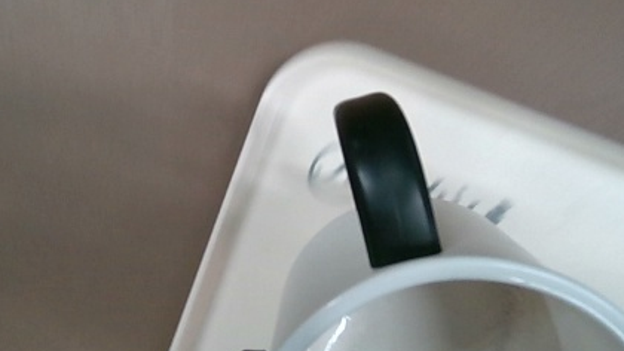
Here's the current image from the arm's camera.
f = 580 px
the black loop handle span	3 cm
